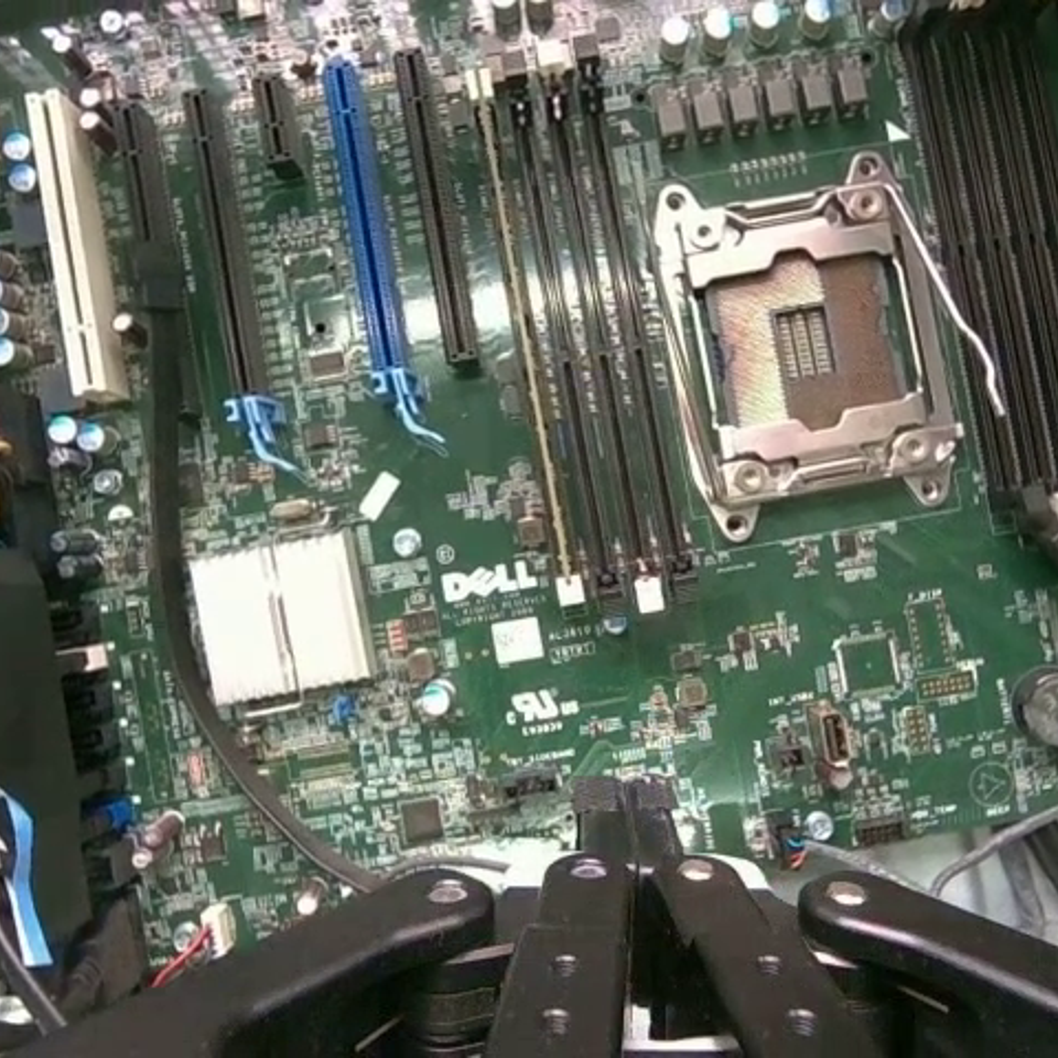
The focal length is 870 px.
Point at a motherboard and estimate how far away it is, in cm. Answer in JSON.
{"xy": [642, 353], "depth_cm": 24.5}
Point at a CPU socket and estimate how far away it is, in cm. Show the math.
Location: (799, 303)
Edge pixels: (780, 198), (831, 489)
Size in pixels = √((831 - 780)² + (489 - 198)²) = 295 px
Physical size ≈ 8.3 cm
Distance from the camera = focal length × physical size / size in pixels = 870 × 8.3 / 295 = 24.5 cm
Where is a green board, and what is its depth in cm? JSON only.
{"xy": [902, 616], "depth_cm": 24.5}
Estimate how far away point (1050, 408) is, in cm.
24.2
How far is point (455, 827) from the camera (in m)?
0.246
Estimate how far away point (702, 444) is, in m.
0.239
